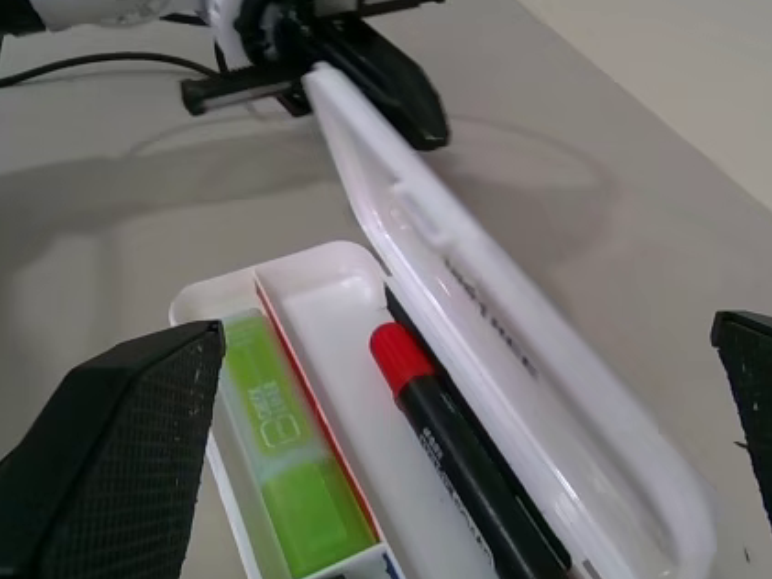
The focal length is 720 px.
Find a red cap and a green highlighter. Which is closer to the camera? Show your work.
Red cap: pixel (400, 360), depth ≈ 26.8 cm
Green highlighter: pixel (307, 493), depth ≈ 22.9 cm
Comparison: 22.9 < 26.8
Closer to the camera: green highlighter
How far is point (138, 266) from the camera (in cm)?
33.4
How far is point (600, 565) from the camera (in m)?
0.211
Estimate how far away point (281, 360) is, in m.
0.275
